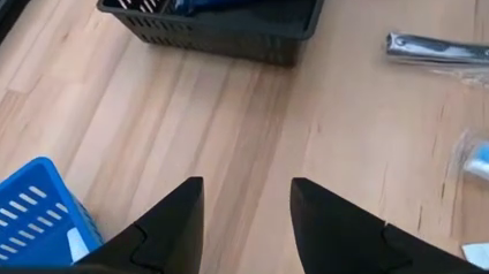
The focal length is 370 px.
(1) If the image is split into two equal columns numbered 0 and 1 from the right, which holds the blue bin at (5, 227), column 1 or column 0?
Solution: column 1
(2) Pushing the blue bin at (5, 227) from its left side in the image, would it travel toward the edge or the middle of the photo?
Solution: the middle
